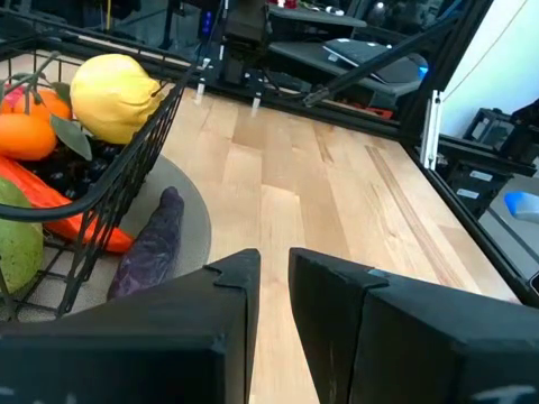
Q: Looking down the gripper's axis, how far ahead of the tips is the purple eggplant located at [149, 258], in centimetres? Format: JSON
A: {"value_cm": 13.1}
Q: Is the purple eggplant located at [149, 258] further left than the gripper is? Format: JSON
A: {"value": true}
